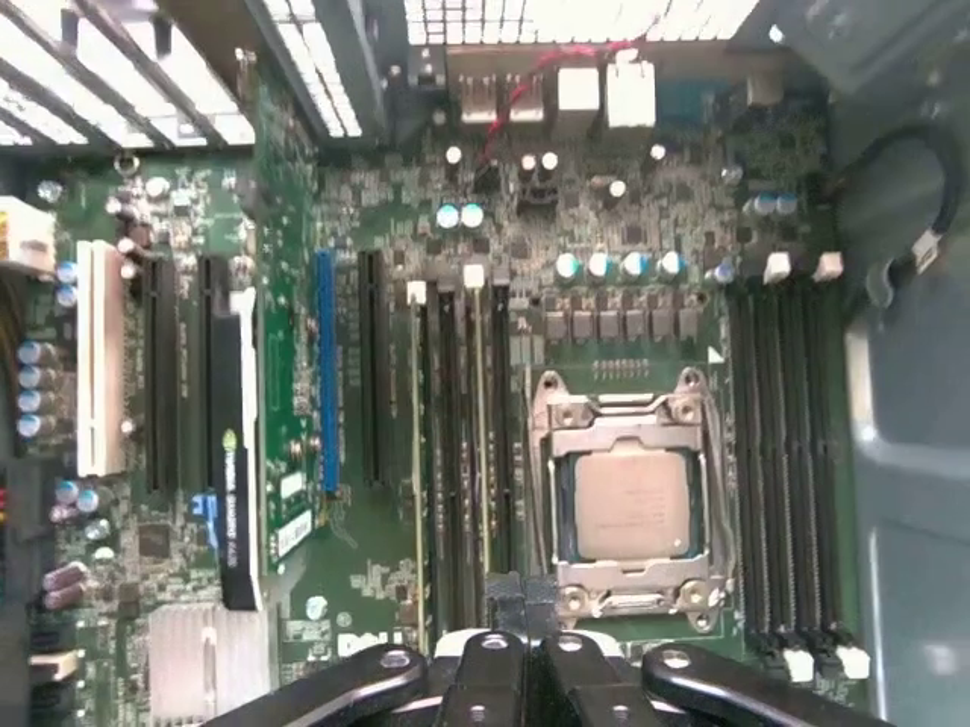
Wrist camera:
Operator: Quick check: width of the silver square processor socket?
Robot: About 43mm.
Operator: depth from camera for the motherboard
Robot: About 233mm.
Operator: What depth does the camera see the silver square processor socket at?
Robot: About 227mm.
